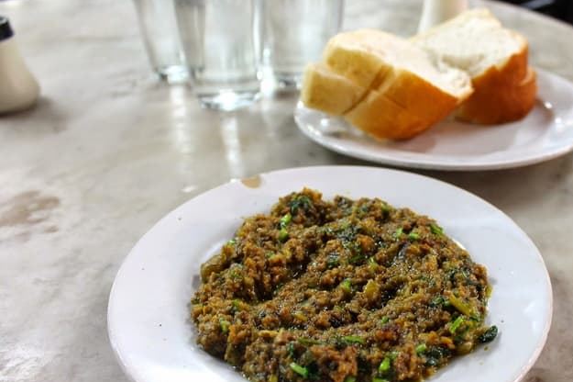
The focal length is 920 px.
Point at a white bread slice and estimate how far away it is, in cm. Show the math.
Location: (392, 83)
Opposite edges: (325, 53), (453, 108)
Size in pixels = √((453 - 325)² + (108 - 53)²) = 139 px
True size ≈ 8.7 cm
Depth = focal length × true size / size in pixels = 920 × 8.7 / 139 = 57.6 cm
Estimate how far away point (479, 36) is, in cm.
64.2
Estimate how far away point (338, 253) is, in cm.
44.1
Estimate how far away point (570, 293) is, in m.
0.45
